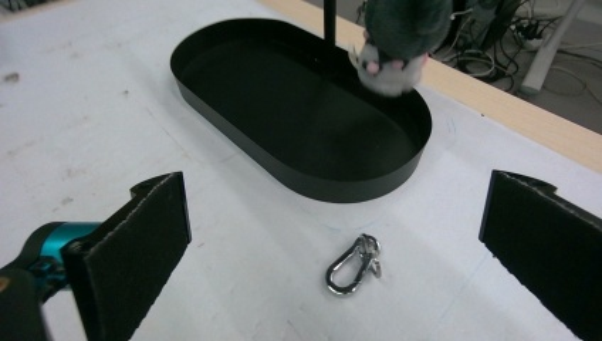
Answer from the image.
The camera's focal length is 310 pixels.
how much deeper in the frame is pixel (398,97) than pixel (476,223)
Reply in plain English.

Roughly 6.7 centimetres farther from the camera.

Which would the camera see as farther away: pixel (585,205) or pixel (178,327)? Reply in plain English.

Pixel (585,205) lies farther out.

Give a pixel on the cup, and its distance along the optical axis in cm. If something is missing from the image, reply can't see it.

can't see it

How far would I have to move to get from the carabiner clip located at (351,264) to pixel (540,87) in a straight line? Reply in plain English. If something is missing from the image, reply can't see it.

Looks like 144.6 centimetres.

